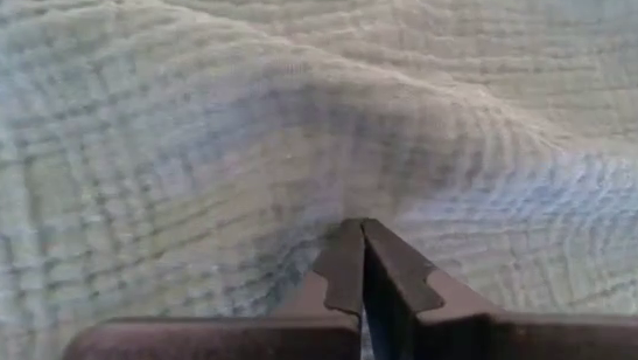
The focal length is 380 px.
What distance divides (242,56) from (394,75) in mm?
46

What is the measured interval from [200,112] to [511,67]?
10.9cm

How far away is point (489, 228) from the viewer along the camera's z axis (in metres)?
0.13

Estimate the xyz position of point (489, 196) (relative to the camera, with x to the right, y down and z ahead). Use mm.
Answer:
(56, 6, 123)

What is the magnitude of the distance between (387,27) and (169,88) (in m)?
0.07

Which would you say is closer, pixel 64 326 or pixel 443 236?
pixel 64 326

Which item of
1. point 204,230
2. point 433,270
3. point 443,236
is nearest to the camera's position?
point 433,270

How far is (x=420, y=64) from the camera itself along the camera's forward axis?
122 millimetres

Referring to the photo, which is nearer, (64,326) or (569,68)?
(64,326)

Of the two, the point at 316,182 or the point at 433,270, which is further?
the point at 316,182

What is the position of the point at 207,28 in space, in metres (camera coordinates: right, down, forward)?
(-0.029, -0.040, 0.099)

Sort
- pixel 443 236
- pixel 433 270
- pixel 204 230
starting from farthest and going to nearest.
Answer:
1. pixel 443 236
2. pixel 204 230
3. pixel 433 270

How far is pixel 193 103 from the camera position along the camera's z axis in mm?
97

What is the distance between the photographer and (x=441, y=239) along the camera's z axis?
124mm

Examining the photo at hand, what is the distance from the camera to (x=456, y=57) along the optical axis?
0.13m

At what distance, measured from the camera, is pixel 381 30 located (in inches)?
4.60

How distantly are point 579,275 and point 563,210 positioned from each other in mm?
24

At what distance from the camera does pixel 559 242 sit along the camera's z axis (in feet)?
0.44

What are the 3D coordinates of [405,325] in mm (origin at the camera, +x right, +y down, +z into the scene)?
(15, 25, 65)

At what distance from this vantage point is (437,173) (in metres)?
0.12

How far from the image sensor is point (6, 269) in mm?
86

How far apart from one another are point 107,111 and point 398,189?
83 millimetres

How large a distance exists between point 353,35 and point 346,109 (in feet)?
0.08
